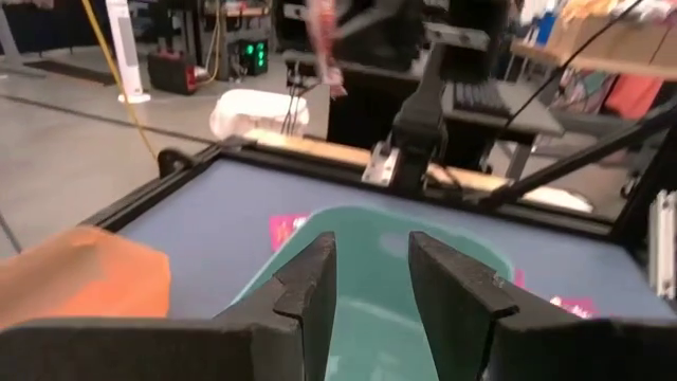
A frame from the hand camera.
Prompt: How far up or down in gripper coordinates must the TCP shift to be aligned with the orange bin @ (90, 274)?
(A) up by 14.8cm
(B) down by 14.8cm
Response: B

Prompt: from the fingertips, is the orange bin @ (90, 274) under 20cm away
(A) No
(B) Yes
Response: A

